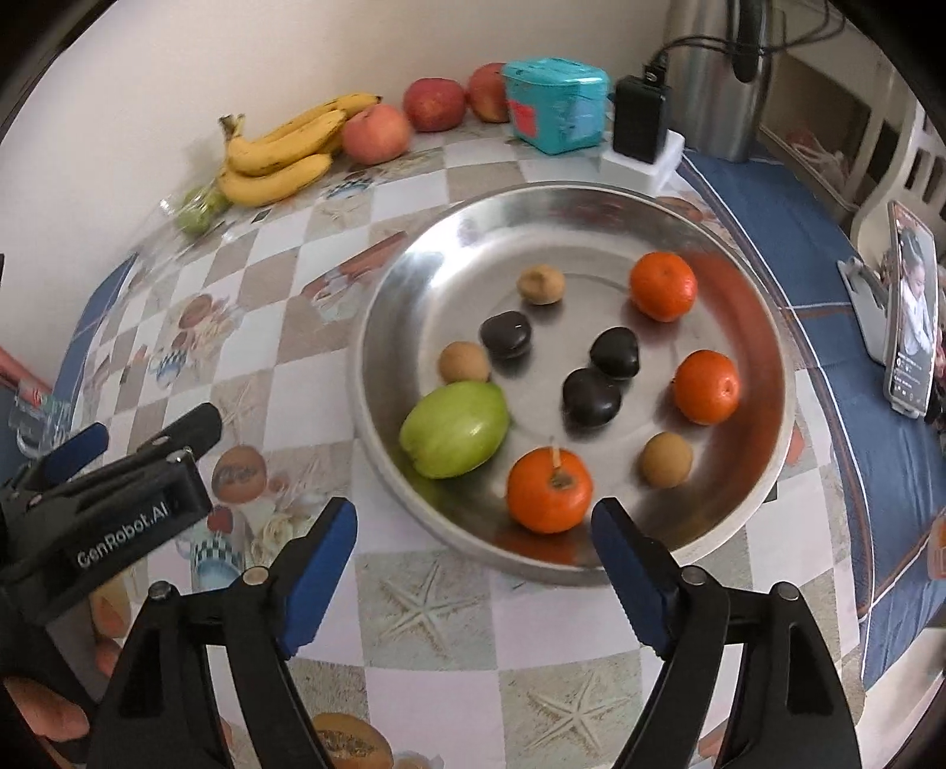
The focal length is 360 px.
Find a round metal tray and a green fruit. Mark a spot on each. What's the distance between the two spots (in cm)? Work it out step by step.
Round metal tray: pixel (454, 276), depth ≈ 21.7 cm
Green fruit: pixel (458, 425), depth ≈ 14.7 cm
Offset across the image ≈ 8.9 cm
Depth offset = 21.7 − 14.7 = 7.0 cm
Total distance = √(offset across the image² + depth offset²) = √(8.9² + 7.0²) = 11.3 cm
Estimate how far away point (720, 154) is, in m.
0.252
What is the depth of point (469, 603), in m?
0.150
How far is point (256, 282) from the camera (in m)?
0.266
